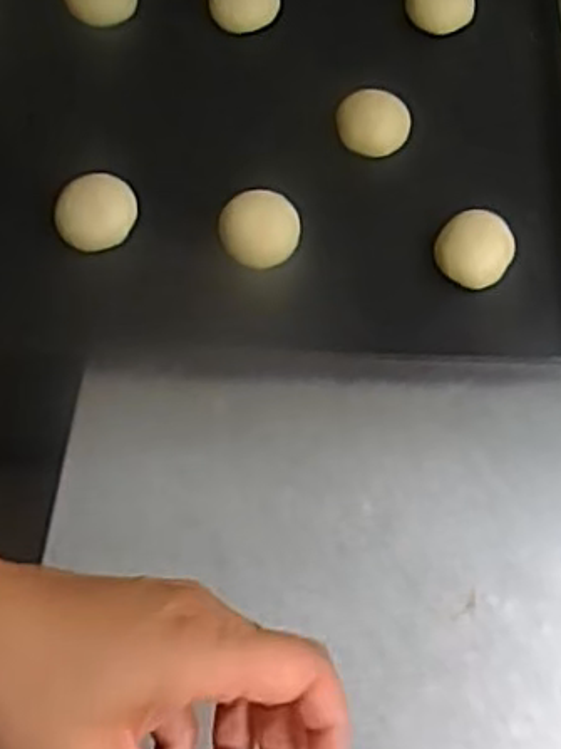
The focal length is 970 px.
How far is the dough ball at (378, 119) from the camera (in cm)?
76.7
